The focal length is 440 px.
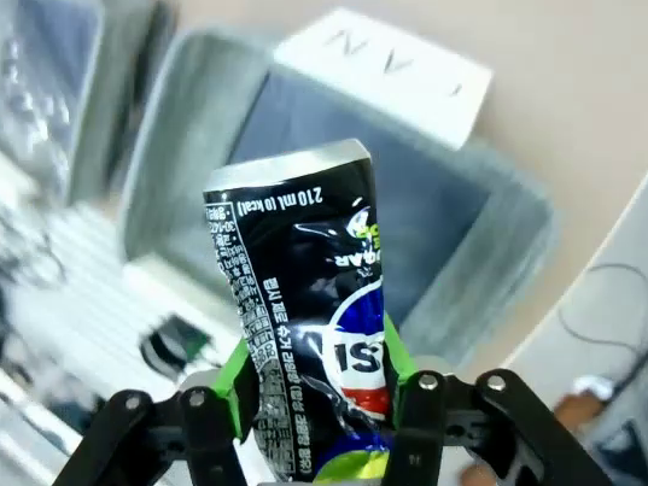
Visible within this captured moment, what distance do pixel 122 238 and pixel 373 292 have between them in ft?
0.791

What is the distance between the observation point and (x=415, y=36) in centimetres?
31.3

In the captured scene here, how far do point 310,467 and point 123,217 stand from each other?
0.224 m

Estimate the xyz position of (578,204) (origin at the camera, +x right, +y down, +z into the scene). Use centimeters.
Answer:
(20.5, -3.1, 31.3)

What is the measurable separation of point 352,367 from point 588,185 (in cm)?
28.6

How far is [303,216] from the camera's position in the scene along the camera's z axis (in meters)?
0.110

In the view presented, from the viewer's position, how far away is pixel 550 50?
0.278 m

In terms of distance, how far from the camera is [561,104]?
0.961ft

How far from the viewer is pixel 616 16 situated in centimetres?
24.7

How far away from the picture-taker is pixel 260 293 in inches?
4.66

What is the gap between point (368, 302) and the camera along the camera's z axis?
116 mm

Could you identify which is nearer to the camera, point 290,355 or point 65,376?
point 290,355

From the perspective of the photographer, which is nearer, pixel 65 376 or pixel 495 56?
pixel 495 56

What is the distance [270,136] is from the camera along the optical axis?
0.358m

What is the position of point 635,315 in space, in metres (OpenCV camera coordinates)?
(0.967, 0.222, 1.109)

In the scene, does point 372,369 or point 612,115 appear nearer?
point 372,369

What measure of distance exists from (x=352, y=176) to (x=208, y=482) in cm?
7.6
